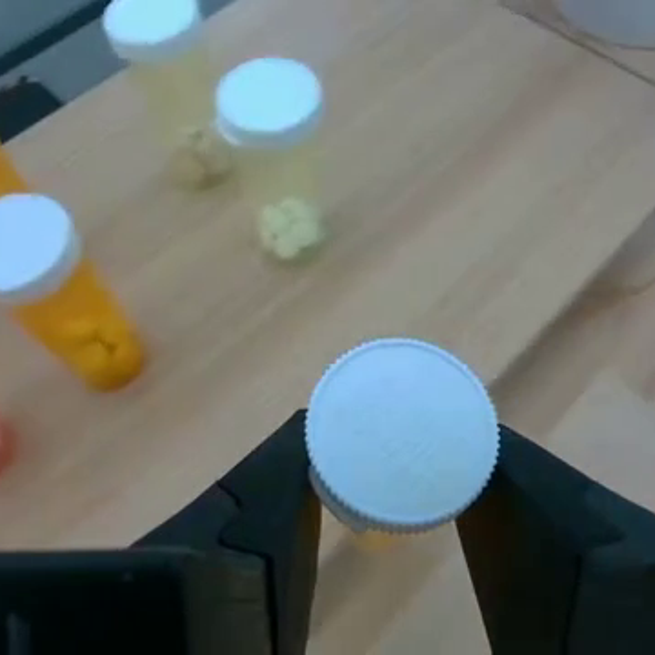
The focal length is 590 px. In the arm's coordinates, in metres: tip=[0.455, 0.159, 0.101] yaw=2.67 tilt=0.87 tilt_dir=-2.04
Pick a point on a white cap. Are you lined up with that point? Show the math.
White cap: at (401, 412)
Spot straight below the gripper: (382, 436)
Offset right in the image ≈ 0.001 m
Offset up in the image ≈ -0.008 m (measured parallel to the ground, though from here the point appears above the landing spot)
Image right, in the arm's axes = (cos(yaw), sin(yaw)) = (cos(2.67), sin(2.67)) = (-0.891, 0.454)
Image up, in the arm's axes = (-sin(yaw), cos(yaw)) = (-0.454, -0.891)
Move = offset right × image right + offset up × image up = 0.001 × (-0.891, 0.454) + (-0.008) × (-0.454, -0.891) = (0.003, 0.008) m
Goal = tip + move = (0.455, 0.159) + (0.003, 0.008) = (0.458, 0.167) m
Distance to move = √(0.003² + 0.008²) = 0.009 m
Lined up (within 0.02 m)? 0.009 < 0.02, so yes
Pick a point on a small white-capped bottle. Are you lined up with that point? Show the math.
Small white-capped bottle: at (272, 90)
Spot straight below the gripper: (382, 436)
Offset right in the image ≈ -0.023 m
Offset up in the image ≈ 0.087 m
Image right, in the arm's axes = (cos(yaw), sin(yaw)) = (cos(2.67), sin(2.67)) = (-0.891, 0.454)
Image up, in the arm's axes = (-sin(yaw), cos(yaw)) = (-0.454, -0.891)
Move = offset right × image right + offset up × image up = -0.023 × (-0.891, 0.454) + 0.087 × (-0.454, -0.891) = (-0.019, -0.088) m
Goal = tip + move = (0.455, 0.159) + (-0.019, -0.088) = (0.436, 0.071) m
Distance to move = √((-0.019)² + (-0.088)²) = 0.090 m
Lined up (within 0.02 m)? 0.090 ≥ 0.02, so no
